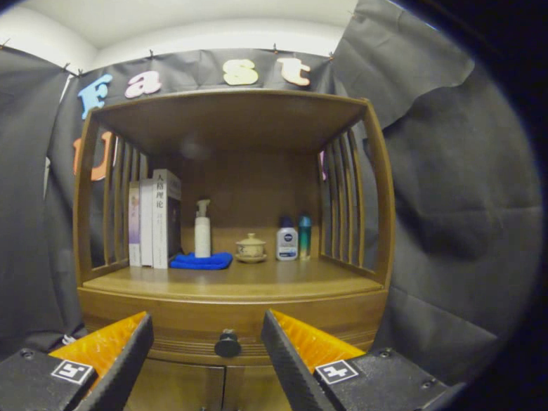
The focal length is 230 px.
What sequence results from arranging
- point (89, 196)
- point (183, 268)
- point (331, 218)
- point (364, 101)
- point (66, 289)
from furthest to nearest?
1. point (66, 289)
2. point (331, 218)
3. point (183, 268)
4. point (364, 101)
5. point (89, 196)

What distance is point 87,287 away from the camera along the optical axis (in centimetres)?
25.7

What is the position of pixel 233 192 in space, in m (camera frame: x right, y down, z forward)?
(-0.119, -0.046, 0.667)

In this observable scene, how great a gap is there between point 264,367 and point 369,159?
3.557ft

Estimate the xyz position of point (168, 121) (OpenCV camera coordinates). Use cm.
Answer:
(-21.4, -21.7, 42.2)

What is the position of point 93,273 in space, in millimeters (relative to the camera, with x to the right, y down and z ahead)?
(-322, 141, 297)

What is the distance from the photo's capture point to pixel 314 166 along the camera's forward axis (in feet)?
2.35

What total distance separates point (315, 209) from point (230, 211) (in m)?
0.27

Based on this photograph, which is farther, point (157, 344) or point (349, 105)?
point (349, 105)

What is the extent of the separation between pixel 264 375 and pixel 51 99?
1.65 meters

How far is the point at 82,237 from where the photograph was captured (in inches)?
10.83

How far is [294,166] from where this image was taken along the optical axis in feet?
2.32

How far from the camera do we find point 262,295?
0.32 m

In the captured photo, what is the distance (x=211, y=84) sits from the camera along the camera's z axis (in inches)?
41.74

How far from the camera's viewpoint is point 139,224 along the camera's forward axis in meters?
0.46

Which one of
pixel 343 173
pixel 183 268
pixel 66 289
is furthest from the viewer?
pixel 66 289

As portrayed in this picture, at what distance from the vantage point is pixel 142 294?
27.8 centimetres

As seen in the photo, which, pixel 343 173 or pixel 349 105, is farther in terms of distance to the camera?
pixel 343 173

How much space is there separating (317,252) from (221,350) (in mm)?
492

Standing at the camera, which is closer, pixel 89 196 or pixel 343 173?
pixel 89 196

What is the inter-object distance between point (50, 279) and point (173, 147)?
3.309ft

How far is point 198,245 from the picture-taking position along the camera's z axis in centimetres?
58.0

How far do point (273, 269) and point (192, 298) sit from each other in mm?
253
